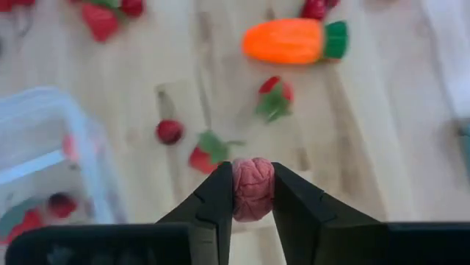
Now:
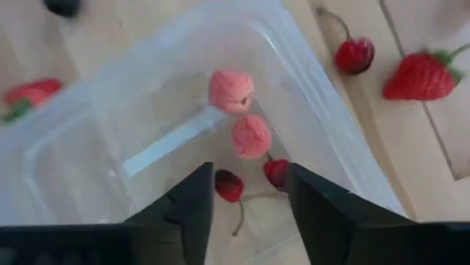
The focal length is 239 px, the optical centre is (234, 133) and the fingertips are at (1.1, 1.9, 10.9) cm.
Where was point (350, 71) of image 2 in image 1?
[166, 142]
